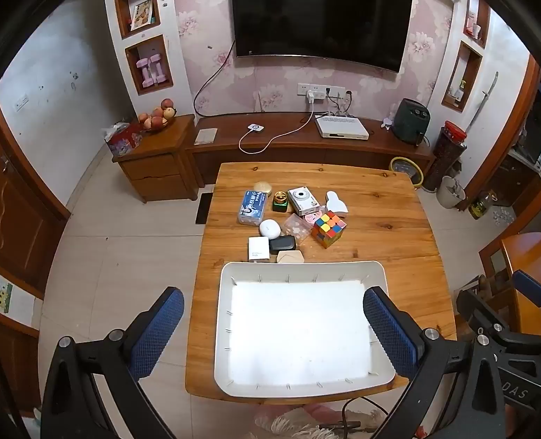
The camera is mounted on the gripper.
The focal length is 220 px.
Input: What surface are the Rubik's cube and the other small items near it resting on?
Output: A wooden table
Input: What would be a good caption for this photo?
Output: Two robot arms reach toward a white tray and a cluster of small objects on a wooden table in a living room.
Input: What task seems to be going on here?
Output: Possibly sorting small items into a tray
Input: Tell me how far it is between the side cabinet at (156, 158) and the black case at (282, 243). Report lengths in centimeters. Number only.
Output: 99.7
